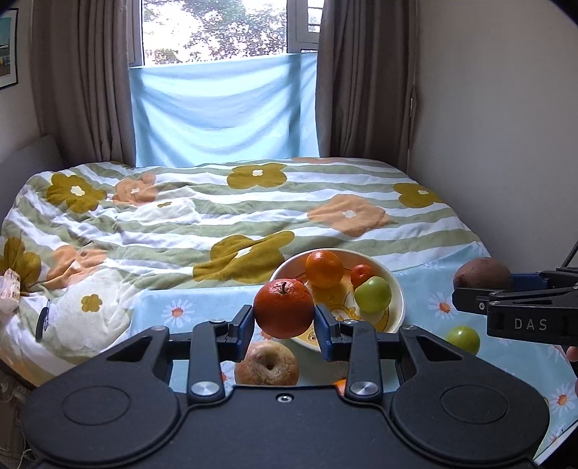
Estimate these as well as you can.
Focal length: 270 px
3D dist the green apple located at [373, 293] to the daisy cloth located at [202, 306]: 25.3 cm
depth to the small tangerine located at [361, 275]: 40.0 cm
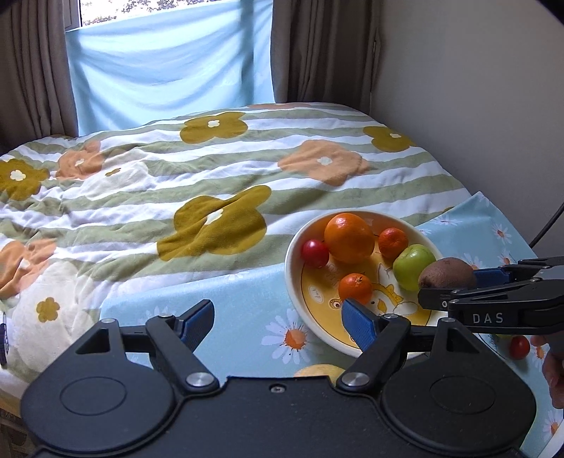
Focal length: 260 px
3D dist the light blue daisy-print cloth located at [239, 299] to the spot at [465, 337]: 23.4 cm
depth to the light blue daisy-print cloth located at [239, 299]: 28.0 cm
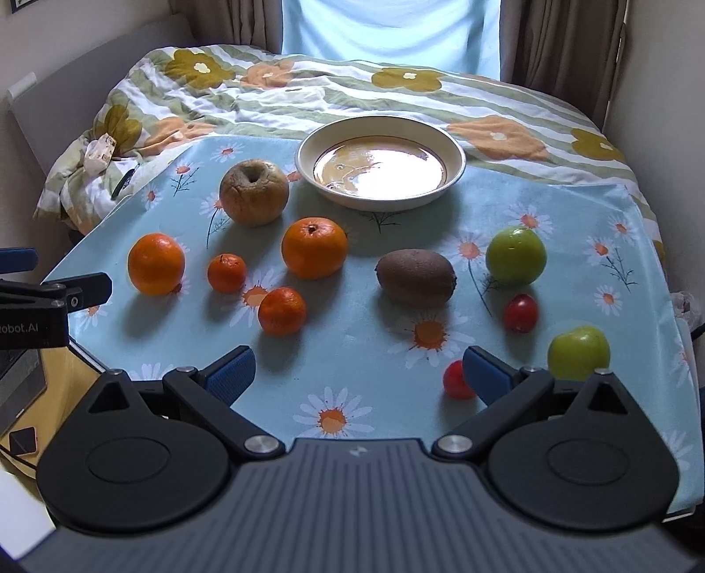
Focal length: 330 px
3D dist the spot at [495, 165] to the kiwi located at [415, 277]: 59.5 cm
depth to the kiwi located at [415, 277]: 25.6 cm
